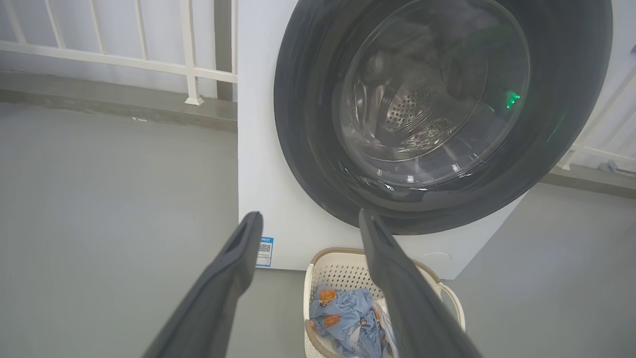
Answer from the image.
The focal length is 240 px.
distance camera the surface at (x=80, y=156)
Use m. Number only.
0.802
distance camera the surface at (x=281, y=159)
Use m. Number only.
0.404
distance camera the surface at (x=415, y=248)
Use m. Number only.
0.567
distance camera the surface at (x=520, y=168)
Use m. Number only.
0.403
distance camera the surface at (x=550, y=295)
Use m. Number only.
0.670
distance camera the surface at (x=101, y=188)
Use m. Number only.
0.710
